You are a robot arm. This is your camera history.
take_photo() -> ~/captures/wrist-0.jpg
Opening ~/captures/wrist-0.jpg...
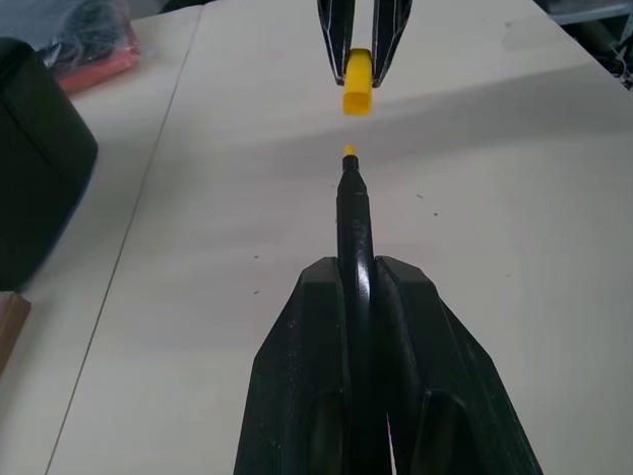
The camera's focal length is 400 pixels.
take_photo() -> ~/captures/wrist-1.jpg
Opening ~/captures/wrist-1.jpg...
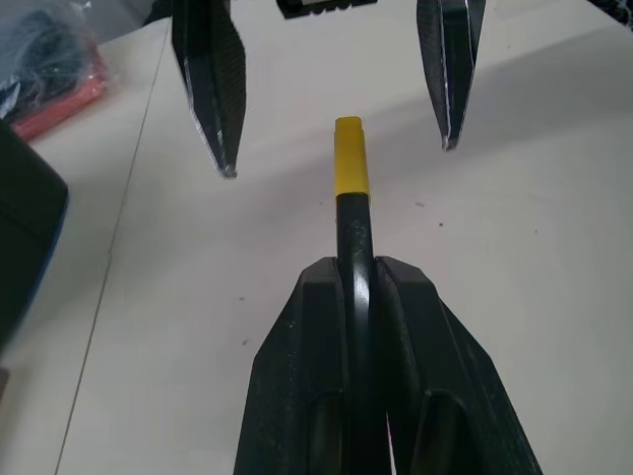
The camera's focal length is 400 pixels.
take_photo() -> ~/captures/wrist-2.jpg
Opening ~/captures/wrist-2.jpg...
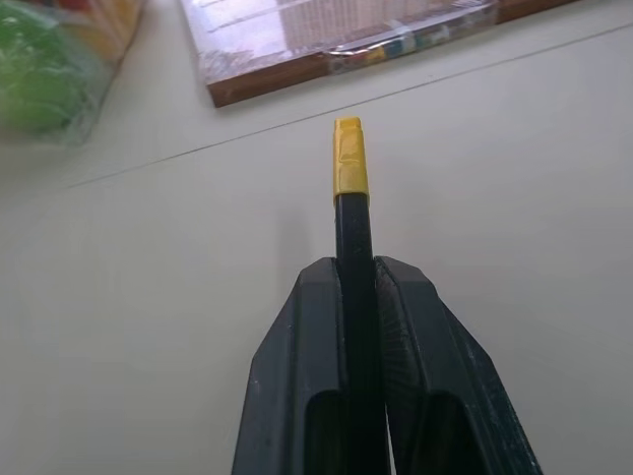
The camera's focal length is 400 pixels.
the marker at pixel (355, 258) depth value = 9.4 cm
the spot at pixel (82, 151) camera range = 27.6 cm
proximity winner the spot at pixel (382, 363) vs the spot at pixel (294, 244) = The spot at pixel (382, 363)
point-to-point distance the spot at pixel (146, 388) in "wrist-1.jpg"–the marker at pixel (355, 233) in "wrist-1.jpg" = 17.6 cm
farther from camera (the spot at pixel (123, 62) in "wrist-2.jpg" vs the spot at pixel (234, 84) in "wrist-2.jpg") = The spot at pixel (123, 62) in "wrist-2.jpg"
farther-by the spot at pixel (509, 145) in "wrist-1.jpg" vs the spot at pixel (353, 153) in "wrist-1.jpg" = 12.2 cm
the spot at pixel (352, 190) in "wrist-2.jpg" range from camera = 10.6 cm
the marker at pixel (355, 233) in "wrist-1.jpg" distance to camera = 10.1 cm
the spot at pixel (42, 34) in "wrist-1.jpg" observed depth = 45.6 cm
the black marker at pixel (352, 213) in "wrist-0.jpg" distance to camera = 10.4 cm
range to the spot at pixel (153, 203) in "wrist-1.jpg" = 31.3 cm
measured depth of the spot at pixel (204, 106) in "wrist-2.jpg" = 27.4 cm
